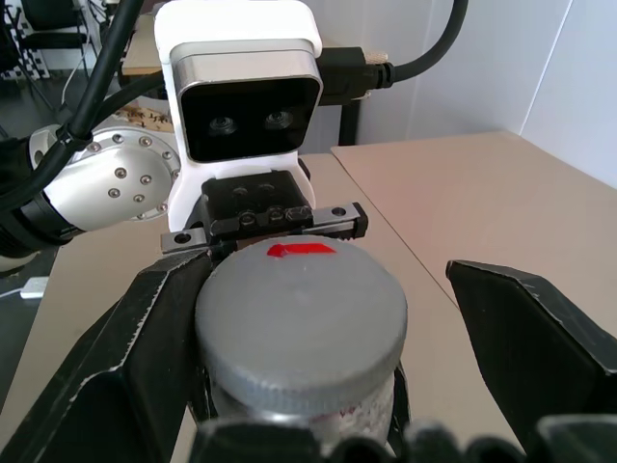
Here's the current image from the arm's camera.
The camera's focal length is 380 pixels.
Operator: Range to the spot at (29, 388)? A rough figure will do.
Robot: about 0.29 m
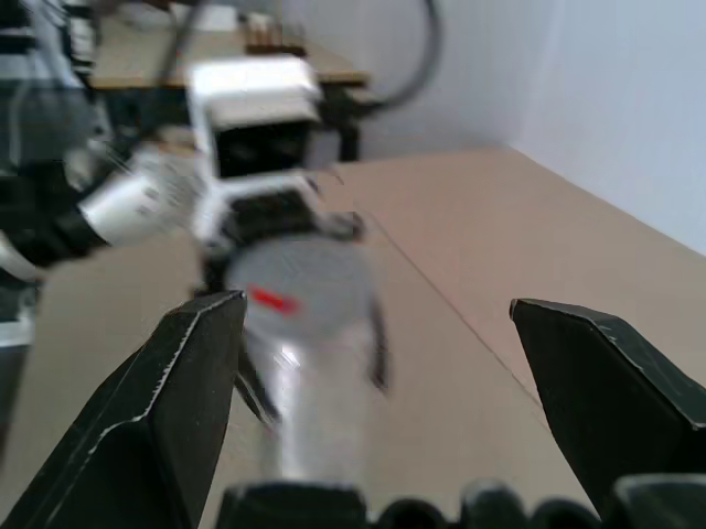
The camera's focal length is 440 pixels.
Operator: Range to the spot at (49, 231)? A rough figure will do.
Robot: about 0.26 m
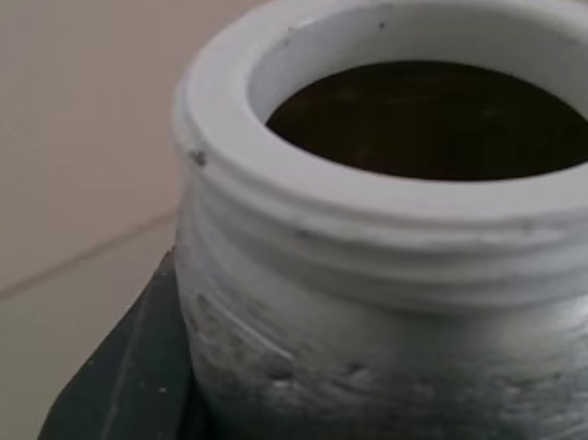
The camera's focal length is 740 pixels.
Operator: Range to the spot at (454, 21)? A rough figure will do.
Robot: about 0.07 m
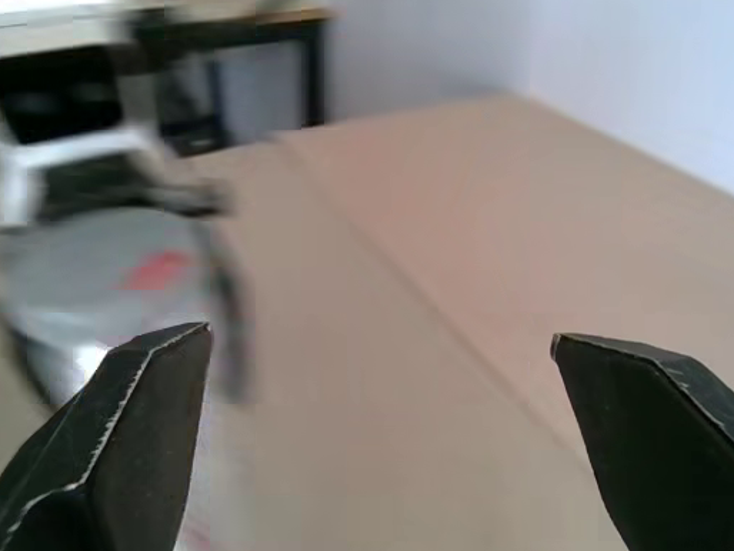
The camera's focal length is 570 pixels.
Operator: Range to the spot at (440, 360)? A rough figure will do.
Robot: about 0.40 m
